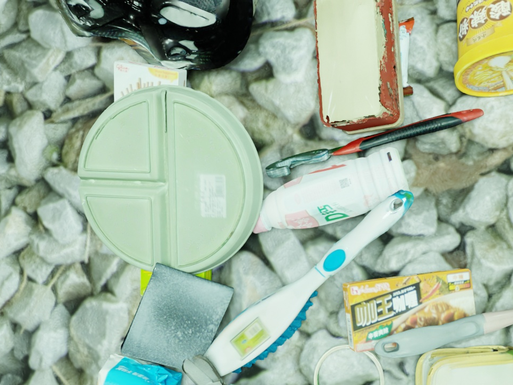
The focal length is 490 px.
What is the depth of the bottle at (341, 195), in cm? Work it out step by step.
Opposite edges: (254, 228), (406, 177)
Actual size parallel to the image plane: about 19.5 cm
Size in the image = sqrt((406 - 254)^2 + (228 - 177)^2) = 160 px
Depth = focal length * actual size / size in the image = 490 * 19.5 / 160 = 59.7 cm
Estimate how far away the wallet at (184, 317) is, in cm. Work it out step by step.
Opposite edges: (195, 276), (159, 364)
Actual size parallel to the image plane: about 11.4 cm
Size in the image = sqrt((195 - 159)^2 + (364 - 276)^2) = 95 px
Depth = focal length * actual size / size in the image = 490 * 11.4 / 95 = 58.8 cm
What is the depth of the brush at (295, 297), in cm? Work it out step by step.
Opposite edges: (210, 360), (413, 201)
Actual size parallel to the image plane: about 29.7 cm
Size in the image = sqrt((413 - 210)^2 + (360 - 201)^2) = 258 px
Depth = focal length * actual size / size in the image = 490 * 29.7 / 258 = 56.4 cm
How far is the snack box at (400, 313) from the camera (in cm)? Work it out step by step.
Opposite edges: (346, 318), (474, 302)
Actual size parallel to the image plane: about 15.0 cm
Size in the image = sqrt((474 - 346)^2 + (318 - 302)^2) = 129 px
Depth = focal length * actual size / size in the image = 490 * 15.0 / 129 = 57.0 cm
